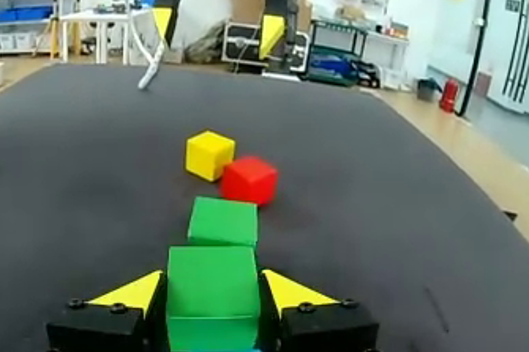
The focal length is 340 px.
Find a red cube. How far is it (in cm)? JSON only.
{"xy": [248, 177], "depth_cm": 24.5}
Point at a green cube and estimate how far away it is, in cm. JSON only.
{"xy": [212, 307], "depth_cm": 9.8}
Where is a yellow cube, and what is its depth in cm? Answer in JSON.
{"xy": [209, 150], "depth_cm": 27.9}
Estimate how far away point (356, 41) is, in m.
4.019
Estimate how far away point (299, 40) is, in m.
3.590
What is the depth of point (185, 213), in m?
0.242
